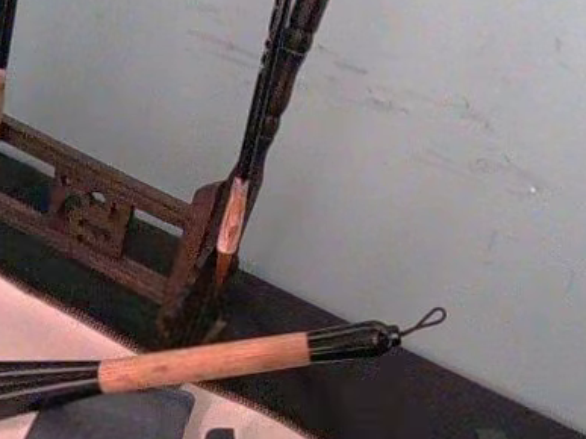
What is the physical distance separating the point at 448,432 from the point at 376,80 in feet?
0.803

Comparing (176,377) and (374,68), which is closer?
(176,377)

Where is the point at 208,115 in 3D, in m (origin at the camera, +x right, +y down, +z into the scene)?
(-0.065, -0.079, 0.470)

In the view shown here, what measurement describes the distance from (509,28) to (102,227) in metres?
0.279

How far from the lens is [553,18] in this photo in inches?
14.66

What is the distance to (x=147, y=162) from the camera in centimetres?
49.9

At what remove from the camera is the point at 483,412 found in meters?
0.413

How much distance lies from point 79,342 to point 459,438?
24.7 cm

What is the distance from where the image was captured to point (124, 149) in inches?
19.79

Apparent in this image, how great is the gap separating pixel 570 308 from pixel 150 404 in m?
0.311

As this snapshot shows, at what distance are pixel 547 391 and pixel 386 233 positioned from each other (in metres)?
0.175

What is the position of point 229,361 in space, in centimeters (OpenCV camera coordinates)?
(-2.4, 5.5, 22.9)

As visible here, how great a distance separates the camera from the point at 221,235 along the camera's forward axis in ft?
0.948

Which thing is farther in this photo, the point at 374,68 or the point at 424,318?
the point at 424,318

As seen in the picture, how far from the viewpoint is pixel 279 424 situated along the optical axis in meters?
0.336

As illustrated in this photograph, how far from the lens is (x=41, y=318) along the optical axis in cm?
35.7

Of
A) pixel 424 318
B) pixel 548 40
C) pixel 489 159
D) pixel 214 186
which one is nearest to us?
pixel 214 186

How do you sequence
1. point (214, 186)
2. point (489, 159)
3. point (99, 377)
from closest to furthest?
point (99, 377), point (214, 186), point (489, 159)

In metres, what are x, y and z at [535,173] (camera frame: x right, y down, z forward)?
(0.166, -0.032, 0.402)

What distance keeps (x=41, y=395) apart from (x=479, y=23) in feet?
1.088

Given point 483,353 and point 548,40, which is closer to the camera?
point 548,40

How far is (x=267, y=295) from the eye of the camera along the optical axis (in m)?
0.464

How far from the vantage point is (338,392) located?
38.3 centimetres
